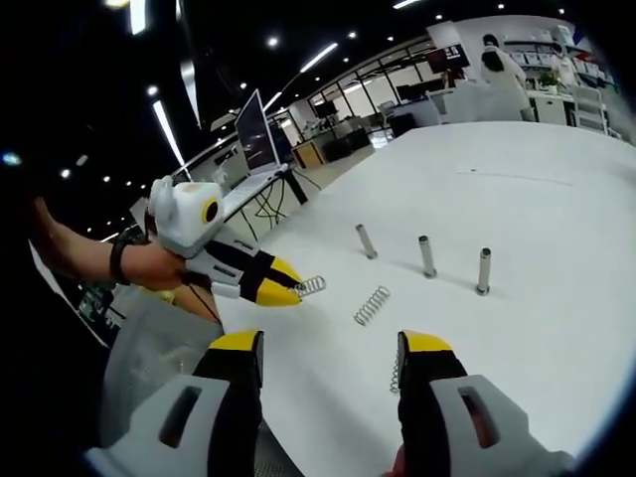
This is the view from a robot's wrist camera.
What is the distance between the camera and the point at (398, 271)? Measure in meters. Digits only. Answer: 0.273
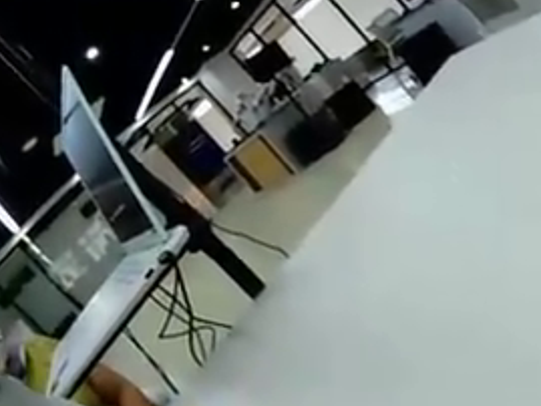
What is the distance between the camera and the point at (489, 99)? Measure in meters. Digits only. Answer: 0.568
